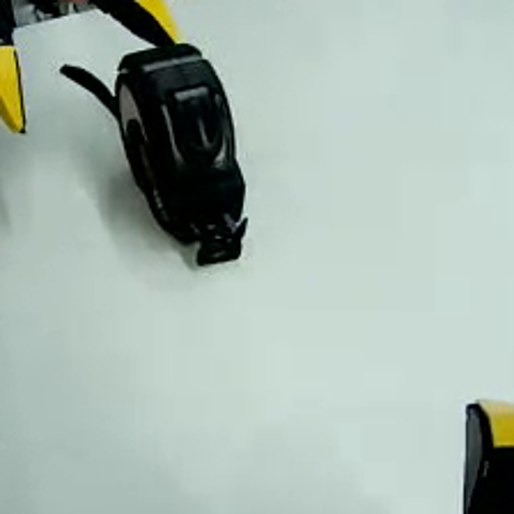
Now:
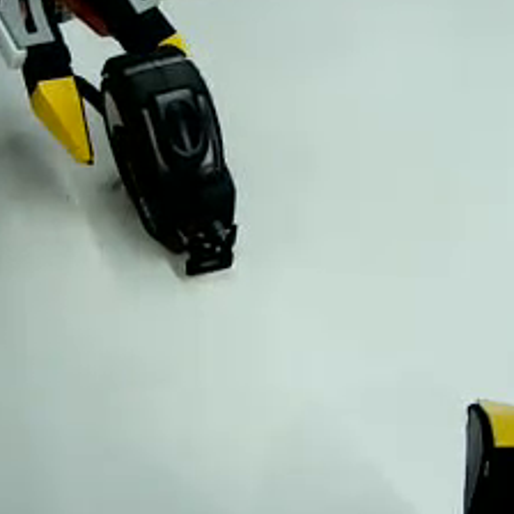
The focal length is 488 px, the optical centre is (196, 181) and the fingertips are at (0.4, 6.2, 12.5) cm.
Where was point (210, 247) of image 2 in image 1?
[221, 239]
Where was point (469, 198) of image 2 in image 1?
[462, 201]
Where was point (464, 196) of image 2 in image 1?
[458, 199]
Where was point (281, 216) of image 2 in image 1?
[286, 213]
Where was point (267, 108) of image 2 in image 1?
[271, 108]
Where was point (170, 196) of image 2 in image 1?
[183, 189]
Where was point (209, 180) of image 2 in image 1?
[221, 175]
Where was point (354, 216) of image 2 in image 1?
[355, 215]
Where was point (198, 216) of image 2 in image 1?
[209, 209]
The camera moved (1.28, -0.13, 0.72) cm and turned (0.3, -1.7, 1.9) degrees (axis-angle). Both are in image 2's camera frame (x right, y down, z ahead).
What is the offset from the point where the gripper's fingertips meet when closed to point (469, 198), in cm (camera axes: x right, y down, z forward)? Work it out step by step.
Same point in image 1: (462, 201)
Lens distortion: too large to triangulate
Depth ≈ 25.1 cm
Right of the camera ≈ 15.8 cm
Down from the camera ≈ 1.0 cm
Offset = (right, down, depth) - fingertips = (15.8, 1.0, 25.1) - (0.4, 6.2, 12.5) = (15.4, -5.2, 12.6) cm
Between the fingers? no
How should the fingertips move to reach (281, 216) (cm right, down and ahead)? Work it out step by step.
Same point in image 1: (286, 213)
Lens distortion: small
With the camera's turn undone = (286, 213) rotated by (-0.3, 1.7, -1.9) degrees = (302, 213)
Parallax in x = 302 - 281 = 21 px
Pixels from centre = 302 - 196 = 106 px
Depth = (focal length × move right - pixels from centre × move ahead) / parallax = (488 × 1.28 - 106 × 0.72) / 21 = (624.64 - 76.32) / 21 = 548.32 / 21 = 26.1 cm
Right of the camera = (x - centre x) × depth / focal length = (281 - 196) × 26.1 / 488 = 4.5 cm
Down from the camera = (y - centre y) × depth / focal length = (216 - 181) × 26.1 / 488 = 1.9 cm
Offset = (right, down, depth) - fingertips = (4.5, 1.9, 26.1) - (0.4, 6.2, 12.5) = (4.1, -4.3, 13.6) cm
Between the fingers? no
